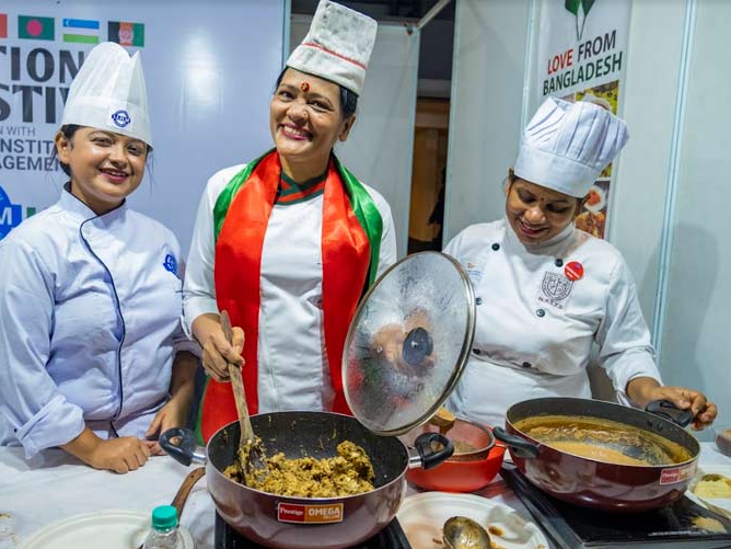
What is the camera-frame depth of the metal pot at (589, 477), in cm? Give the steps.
Opposite edges: (493, 433), (696, 474)
True span across the view ~ 34.8 cm
Apparent span = sqrt((696 - 493)**2 + (474 - 433)**2) = 207 px
Focal length ~ 600 px
Depth = focal length * true span / apparent span = 600 * 34.8 / 207 = 100.9 cm
